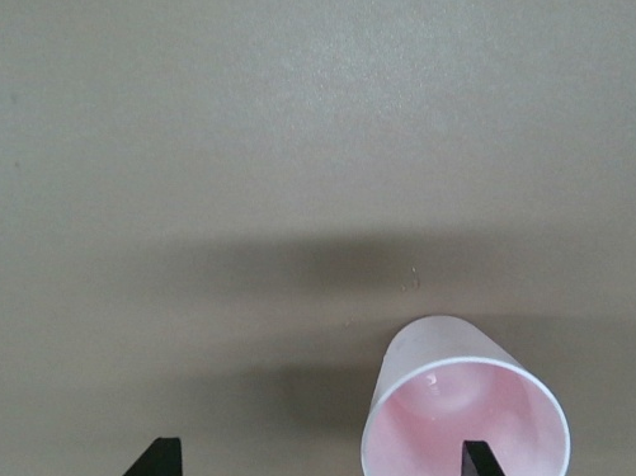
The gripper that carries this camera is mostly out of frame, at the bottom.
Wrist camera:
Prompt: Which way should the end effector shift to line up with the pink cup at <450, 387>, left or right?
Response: right

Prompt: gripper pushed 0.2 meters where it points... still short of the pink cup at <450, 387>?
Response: no

